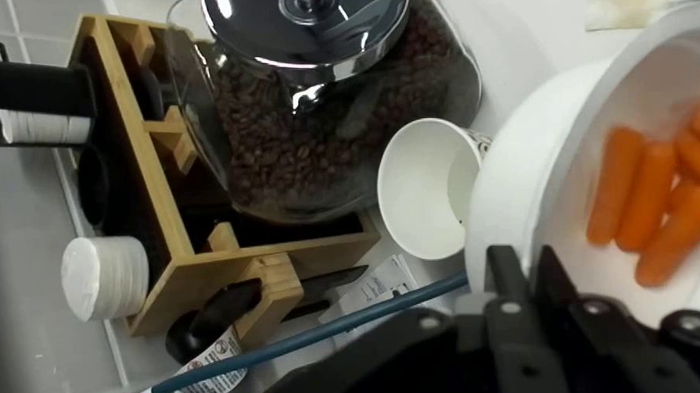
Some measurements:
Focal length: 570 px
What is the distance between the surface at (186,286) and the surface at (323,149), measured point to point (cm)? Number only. 14.8
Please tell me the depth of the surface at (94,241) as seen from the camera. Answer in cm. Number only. 43.8
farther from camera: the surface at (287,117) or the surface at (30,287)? surface at (30,287)
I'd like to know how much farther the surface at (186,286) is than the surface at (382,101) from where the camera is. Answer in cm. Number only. 6.9
